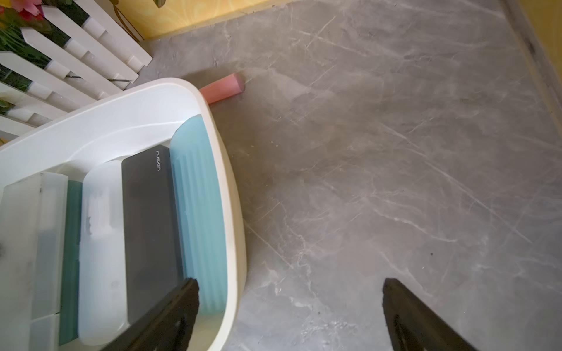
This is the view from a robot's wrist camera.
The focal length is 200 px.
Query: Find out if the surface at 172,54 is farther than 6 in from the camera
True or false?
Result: True.
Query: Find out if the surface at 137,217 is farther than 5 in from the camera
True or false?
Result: True.
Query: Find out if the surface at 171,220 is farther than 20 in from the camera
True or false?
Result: False.
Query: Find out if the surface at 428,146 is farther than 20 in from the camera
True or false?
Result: False.
